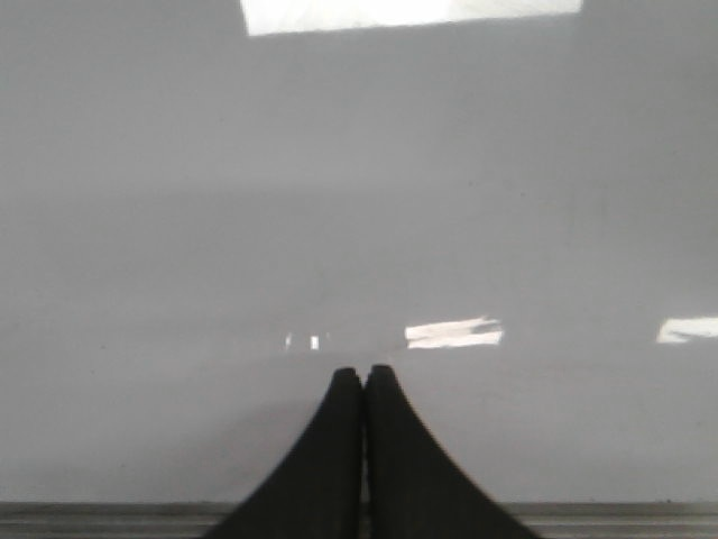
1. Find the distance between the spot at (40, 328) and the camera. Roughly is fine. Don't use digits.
Fifteen centimetres
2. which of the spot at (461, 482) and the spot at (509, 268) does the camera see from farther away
The spot at (509, 268)
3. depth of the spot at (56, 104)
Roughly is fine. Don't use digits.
Sixteen centimetres
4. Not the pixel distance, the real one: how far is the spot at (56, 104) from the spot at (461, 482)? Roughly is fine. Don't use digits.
Fifteen centimetres
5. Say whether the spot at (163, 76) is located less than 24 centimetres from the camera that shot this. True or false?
True
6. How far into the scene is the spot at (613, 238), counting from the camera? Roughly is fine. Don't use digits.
Fifteen centimetres
